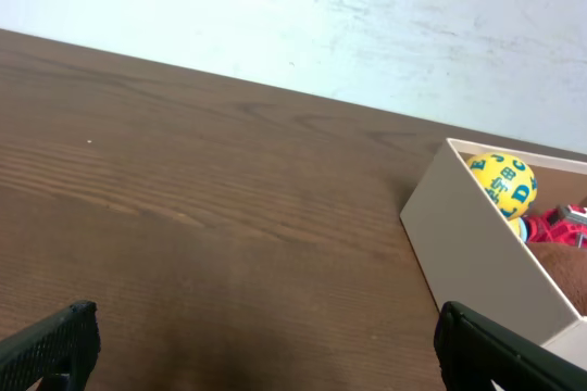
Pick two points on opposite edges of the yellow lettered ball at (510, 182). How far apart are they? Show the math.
Real size ~ 5.4 cm
Endpoints: (489, 153), (528, 208)
Size in the image = sqrt((528 - 489)**2 + (208 - 153)**2) = 67 px
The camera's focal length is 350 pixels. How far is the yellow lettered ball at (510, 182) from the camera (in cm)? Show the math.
Depth = focal length * real size / size in the image = 350 * 5.4 / 67 = 28.2 cm
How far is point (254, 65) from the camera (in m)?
0.575
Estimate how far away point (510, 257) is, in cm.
22.9
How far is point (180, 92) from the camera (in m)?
0.514
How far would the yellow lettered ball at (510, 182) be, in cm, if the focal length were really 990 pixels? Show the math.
Depth = focal length * real size / size in the image = 990 * 5.4 / 67 = 79.8 cm
